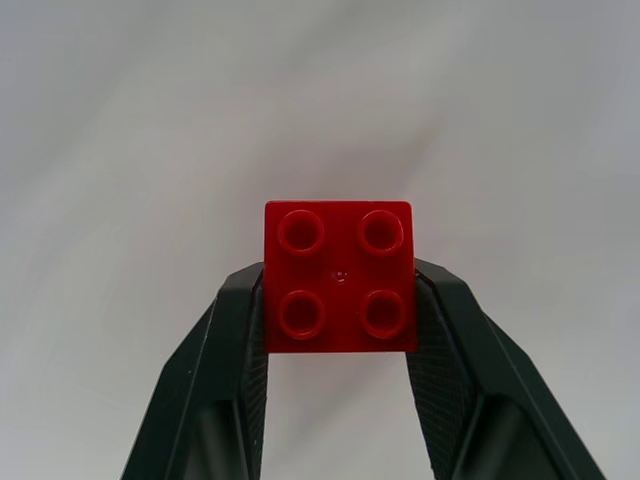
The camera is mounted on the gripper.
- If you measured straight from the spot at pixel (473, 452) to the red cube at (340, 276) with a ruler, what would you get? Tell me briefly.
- Estimated: 3.8 cm.
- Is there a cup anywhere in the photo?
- No, there is no cup in view.
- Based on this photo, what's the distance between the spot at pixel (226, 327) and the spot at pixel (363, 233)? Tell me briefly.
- roughly 3.3 cm
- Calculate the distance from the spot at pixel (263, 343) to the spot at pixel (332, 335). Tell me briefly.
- Roughly 1.4 cm.
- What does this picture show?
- A dark two-fingered gripper is holding a red toy building block with round studs above a blurry, pale grey background.
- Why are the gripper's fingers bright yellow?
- The gripper's fingers aren't yellow; they are dark, close to black.
